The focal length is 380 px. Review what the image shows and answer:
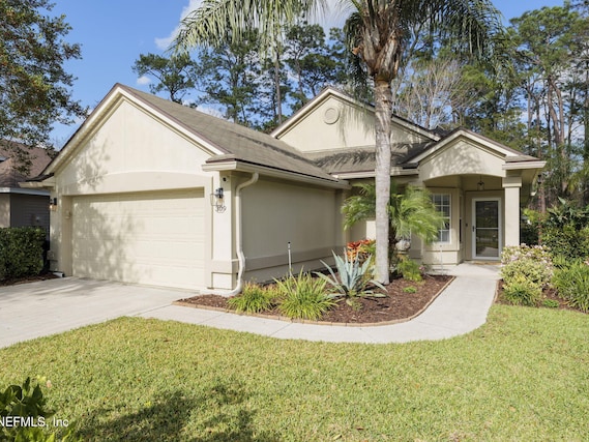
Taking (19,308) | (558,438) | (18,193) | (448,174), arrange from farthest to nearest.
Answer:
(18,193) > (448,174) > (19,308) > (558,438)

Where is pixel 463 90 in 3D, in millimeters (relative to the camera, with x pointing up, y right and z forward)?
(8821, 11395, 25668)

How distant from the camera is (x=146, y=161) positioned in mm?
9909

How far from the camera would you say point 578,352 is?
5.27m

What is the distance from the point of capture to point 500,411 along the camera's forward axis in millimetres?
3664

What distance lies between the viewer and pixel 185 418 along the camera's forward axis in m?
3.45

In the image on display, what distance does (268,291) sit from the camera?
7.74m

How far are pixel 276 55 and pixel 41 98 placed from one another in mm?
7675

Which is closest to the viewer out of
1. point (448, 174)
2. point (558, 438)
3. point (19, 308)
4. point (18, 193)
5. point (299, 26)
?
point (558, 438)

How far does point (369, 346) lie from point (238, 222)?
4372mm

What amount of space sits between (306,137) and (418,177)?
5530 millimetres

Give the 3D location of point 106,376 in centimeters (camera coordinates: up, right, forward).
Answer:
(-180, -219, 430)

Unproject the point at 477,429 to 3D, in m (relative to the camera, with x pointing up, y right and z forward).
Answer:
(-1.85, 1.63, 3.38)

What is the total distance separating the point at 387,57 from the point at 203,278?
22.8 feet

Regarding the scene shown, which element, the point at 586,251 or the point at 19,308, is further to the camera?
the point at 586,251

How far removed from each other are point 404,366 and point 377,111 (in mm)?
6458

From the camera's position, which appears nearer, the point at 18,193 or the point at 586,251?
the point at 586,251

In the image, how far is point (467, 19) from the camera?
9.95 metres

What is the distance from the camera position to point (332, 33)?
2926 cm

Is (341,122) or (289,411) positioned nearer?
(289,411)

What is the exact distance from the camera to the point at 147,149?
32.5ft

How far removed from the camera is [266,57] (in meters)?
8.52

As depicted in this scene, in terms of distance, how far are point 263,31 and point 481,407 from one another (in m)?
8.08
